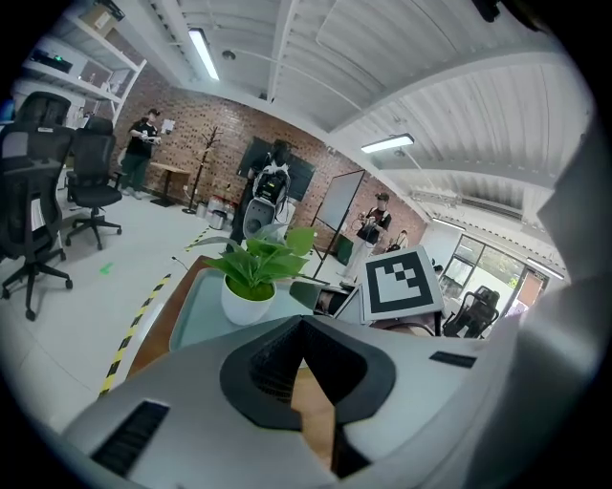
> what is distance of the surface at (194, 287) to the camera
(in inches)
It's roughly 10.0 inches from the lens.
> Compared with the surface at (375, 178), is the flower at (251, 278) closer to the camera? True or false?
True.
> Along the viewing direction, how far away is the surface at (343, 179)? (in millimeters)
Approximately 2263 millimeters.
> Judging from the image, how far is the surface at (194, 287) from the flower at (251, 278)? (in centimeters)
Somewhere around 15.1 centimeters.
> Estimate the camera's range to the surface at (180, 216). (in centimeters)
Close to 212.0 centimeters.
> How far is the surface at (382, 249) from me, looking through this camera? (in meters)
About 4.594 meters.
